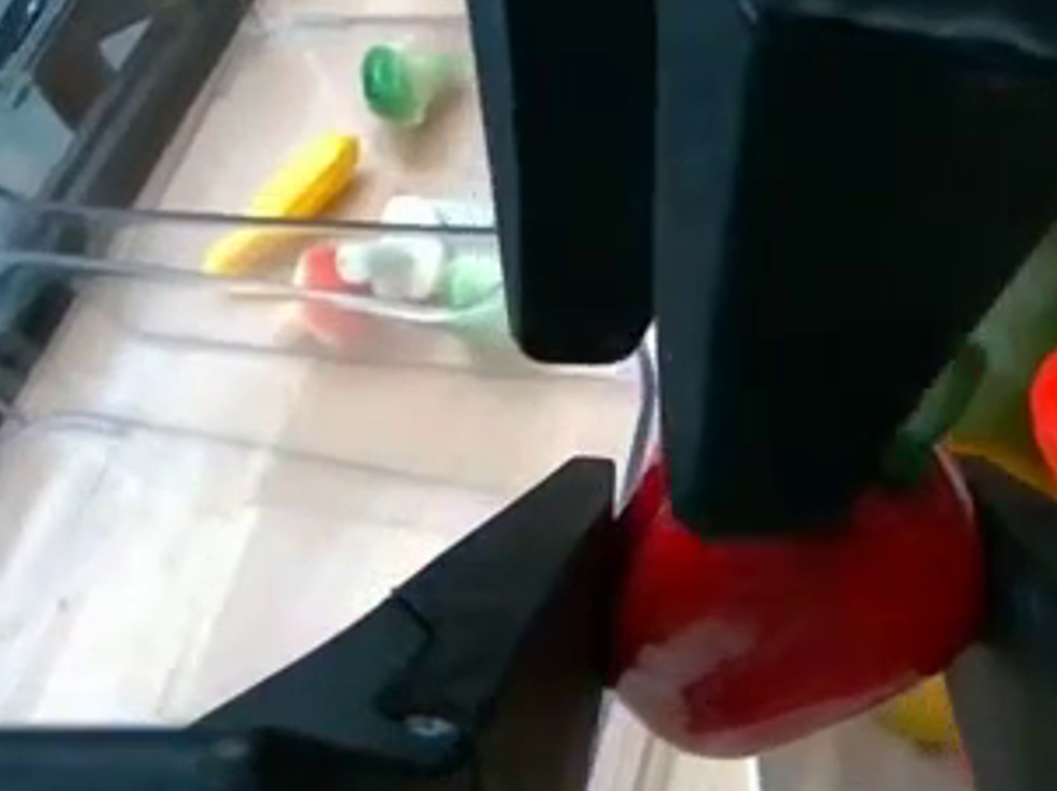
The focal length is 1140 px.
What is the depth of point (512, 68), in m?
0.095
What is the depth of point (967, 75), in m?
0.060
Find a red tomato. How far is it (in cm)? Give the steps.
Pixel: (785, 628)
Endpoints: (616, 610), (980, 605)
Span in the image = sqrt((980 - 616)^2 + (610 - 605)^2) = 364 px
True span ≈ 2.9 cm
Depth = focal length * true span / span in the image = 1140 * 2.9 / 364 = 9.1 cm
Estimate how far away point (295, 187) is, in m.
0.373
